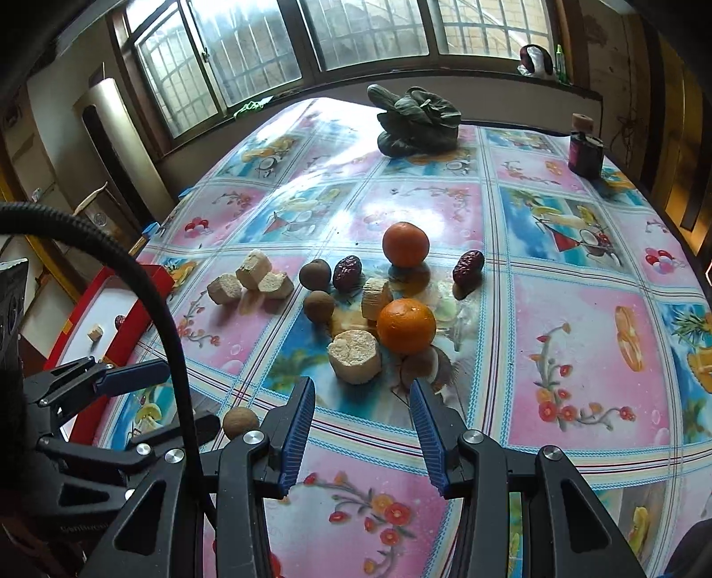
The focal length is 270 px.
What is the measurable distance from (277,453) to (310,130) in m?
0.53

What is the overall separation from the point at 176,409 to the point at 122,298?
0.860 ft

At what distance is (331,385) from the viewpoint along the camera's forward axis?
162 mm

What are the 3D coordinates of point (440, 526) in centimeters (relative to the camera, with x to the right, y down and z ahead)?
(3.9, 10.0, 9.8)

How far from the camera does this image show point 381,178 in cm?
31.8

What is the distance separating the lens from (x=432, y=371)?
153 mm

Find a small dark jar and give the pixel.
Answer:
(585,150)

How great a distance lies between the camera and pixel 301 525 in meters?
0.11

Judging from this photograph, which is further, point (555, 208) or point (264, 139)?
point (264, 139)

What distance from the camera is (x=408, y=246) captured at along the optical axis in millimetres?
188

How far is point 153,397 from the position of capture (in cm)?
18.3

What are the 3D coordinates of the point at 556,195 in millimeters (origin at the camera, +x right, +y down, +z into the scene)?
(231, -140, 235)

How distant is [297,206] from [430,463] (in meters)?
0.32

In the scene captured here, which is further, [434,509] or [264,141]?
[264,141]

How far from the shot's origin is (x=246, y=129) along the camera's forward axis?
1.18 m

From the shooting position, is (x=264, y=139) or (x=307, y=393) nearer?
(x=307, y=393)

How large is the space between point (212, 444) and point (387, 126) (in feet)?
1.48

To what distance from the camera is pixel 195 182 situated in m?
1.52
